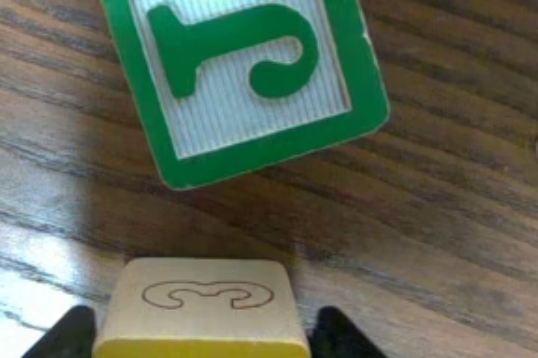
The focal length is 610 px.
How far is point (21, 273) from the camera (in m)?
0.11
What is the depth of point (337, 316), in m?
0.09
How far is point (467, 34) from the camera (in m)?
0.10
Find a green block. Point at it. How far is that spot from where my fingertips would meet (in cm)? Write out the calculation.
Where the fingertips would meet: at (192, 341), depth ≈ 9.5 cm
Green block: at (228, 2), depth ≈ 7.2 cm
Ahead = object depth − fingertip depth = 7.2 − 9.5 = -2.3 cm
Right of the fingertips ≈ 0.4 cm
Down from the fingertips ≈ -4.8 cm
Distance = √(ahead² + right² + down²) = √((-2.3)² + 0.4² + (-4.8)²) = 5.3 cm
